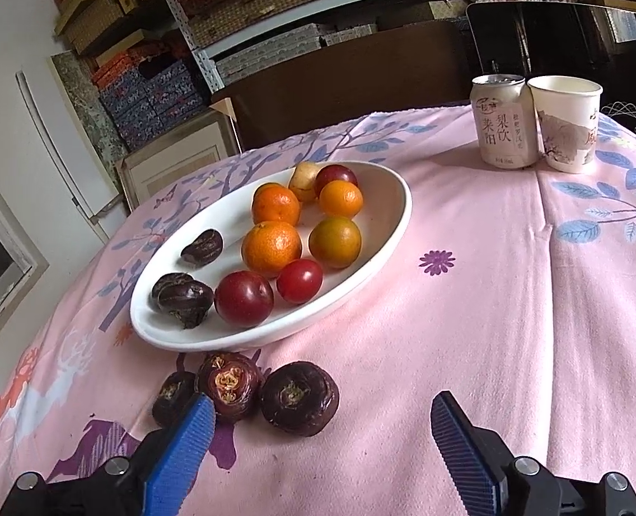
The distance between the lens and the surface at (341, 364) is 191 mm.
The distance between the lens and the surface at (266, 85) is 1110 mm.
The distance between the lens and the surface at (527, 63) is 796 mm.
The distance between the lens and the surface at (343, 361) is 192 mm.
The distance between the lens and the surface at (425, 440) is 136 mm.
